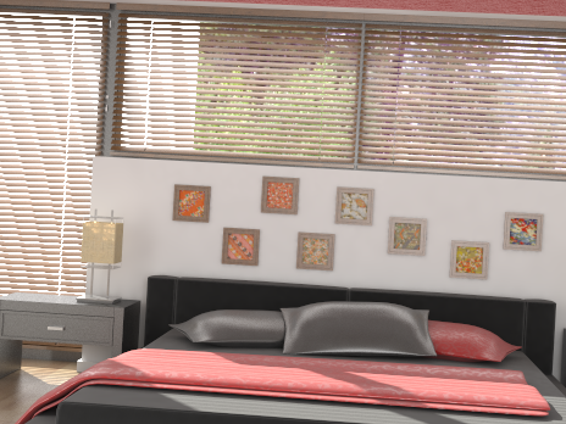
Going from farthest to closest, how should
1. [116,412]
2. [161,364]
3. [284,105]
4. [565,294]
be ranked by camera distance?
[284,105]
[565,294]
[161,364]
[116,412]

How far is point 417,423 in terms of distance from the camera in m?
3.65

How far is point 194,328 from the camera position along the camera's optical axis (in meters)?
5.19

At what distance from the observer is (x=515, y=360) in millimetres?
5267

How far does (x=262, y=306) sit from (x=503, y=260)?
4.31ft

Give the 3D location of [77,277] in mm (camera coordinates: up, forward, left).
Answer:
(-379, 6298, 1196)

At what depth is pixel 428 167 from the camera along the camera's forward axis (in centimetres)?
614

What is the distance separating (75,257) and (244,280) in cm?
114

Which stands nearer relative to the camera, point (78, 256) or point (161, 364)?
point (161, 364)

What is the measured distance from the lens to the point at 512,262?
5.81m

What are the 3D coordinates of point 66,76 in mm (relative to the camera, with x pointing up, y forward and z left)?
(799, 6340, 1272)

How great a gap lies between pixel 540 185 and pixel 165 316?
213 centimetres

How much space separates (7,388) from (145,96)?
1837 mm

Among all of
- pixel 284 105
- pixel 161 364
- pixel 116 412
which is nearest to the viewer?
pixel 116 412

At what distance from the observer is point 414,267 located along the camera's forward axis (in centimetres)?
585

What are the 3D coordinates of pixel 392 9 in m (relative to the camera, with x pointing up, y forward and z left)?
(1.12, 5.94, -0.60)

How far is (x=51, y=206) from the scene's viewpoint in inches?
248

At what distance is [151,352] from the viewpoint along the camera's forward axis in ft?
15.3

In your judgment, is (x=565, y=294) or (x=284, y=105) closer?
(x=565, y=294)

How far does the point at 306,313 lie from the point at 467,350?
78 centimetres

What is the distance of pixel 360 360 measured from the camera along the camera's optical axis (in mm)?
4980

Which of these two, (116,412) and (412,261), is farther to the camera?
(412,261)

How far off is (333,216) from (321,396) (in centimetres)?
207
